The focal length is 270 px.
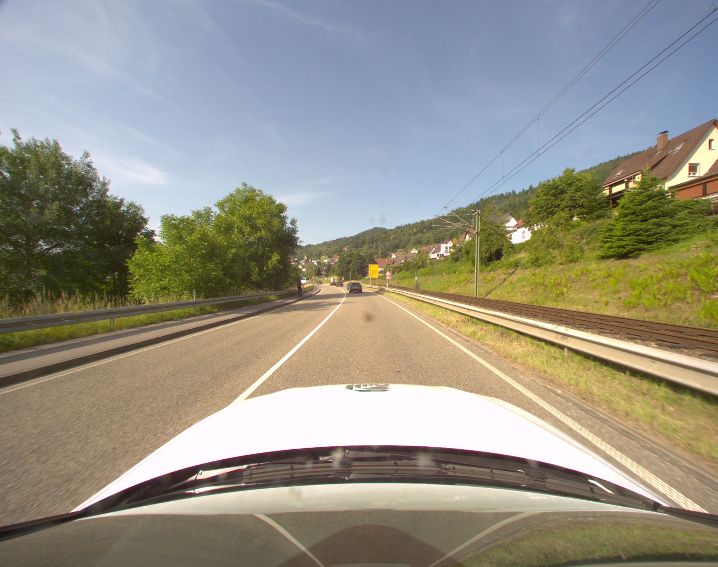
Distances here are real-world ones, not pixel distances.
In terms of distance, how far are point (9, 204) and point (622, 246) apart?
1487 inches

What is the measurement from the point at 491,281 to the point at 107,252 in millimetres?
33682

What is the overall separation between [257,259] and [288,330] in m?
18.6

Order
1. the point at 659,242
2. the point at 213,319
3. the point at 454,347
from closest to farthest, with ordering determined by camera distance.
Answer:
the point at 454,347 < the point at 213,319 < the point at 659,242

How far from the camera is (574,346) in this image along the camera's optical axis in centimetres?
422

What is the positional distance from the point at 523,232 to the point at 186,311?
193 ft

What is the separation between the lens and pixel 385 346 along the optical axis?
6.16m

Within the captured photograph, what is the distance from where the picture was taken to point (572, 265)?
62.5 ft

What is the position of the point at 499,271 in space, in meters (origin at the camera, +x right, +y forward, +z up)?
(15.08, 29.95, 1.17)

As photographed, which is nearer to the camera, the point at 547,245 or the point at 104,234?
the point at 104,234

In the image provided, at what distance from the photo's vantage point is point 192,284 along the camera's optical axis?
1412 centimetres

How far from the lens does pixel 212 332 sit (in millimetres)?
7834

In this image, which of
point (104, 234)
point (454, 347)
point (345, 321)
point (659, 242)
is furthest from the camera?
point (104, 234)

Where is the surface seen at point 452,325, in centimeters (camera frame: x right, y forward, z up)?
(271, 824, -132)

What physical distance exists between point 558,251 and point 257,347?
78.5ft

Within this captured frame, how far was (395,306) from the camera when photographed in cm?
1531

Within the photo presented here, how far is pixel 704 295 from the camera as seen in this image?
9681 mm

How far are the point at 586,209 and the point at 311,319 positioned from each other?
36199mm

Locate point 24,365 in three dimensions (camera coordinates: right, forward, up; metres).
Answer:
(-5.93, 4.69, -1.45)

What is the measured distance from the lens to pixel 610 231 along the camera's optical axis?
16.8 meters

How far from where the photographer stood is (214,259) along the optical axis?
14327 mm

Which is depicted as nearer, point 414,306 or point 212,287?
point 414,306

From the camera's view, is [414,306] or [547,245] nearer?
[414,306]
